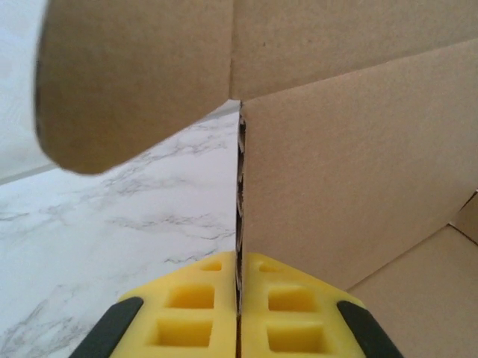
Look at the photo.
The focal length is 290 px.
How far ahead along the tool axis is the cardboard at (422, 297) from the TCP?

Roughly 3.8 inches ahead of the tips.

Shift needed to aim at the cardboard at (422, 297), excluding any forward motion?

About 6.0 inches right and 5.3 inches down.

